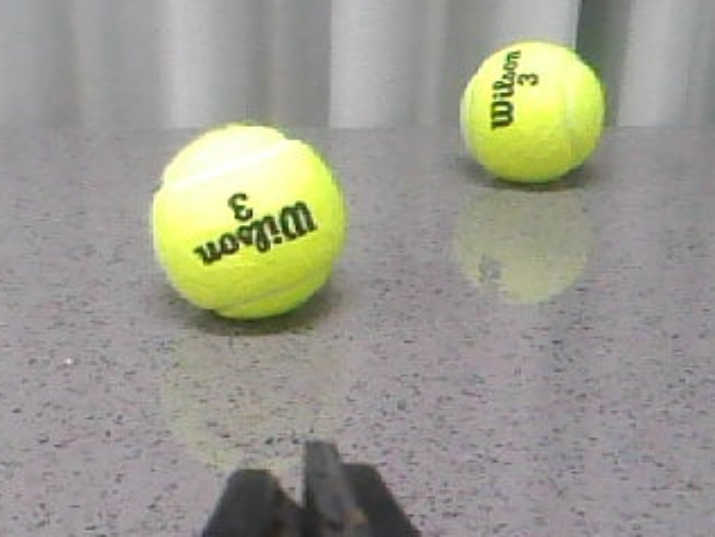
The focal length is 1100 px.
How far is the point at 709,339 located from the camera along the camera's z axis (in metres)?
0.381

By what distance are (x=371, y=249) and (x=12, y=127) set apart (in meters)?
0.295

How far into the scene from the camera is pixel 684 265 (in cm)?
44.6

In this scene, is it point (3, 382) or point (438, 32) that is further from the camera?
point (438, 32)

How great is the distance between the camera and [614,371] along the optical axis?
1.169ft

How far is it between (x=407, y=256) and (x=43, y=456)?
193 millimetres

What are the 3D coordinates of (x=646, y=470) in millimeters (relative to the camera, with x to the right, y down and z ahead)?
(77, 54, 301)

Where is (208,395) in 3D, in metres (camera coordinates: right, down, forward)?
(-0.046, 0.039, 0.336)

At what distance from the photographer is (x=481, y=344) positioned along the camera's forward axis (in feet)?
1.230

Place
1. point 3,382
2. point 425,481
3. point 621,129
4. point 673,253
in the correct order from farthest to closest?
point 621,129, point 673,253, point 3,382, point 425,481

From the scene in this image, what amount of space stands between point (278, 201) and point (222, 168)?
0.022 meters

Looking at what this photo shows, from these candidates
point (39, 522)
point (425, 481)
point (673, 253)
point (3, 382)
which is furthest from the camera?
point (673, 253)

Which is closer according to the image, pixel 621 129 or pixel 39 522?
pixel 39 522

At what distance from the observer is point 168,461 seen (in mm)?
301

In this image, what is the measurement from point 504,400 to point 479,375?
0.017 meters

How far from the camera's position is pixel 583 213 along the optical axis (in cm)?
50.6

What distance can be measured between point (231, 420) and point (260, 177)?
86mm

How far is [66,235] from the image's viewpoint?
0.474 m

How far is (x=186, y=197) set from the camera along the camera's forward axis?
0.363 metres

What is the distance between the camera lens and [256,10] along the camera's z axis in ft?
2.131

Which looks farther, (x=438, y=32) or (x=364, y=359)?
(x=438, y=32)

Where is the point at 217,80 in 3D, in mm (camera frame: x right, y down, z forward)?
(-82, -111, 649)

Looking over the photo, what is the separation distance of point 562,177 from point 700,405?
240mm
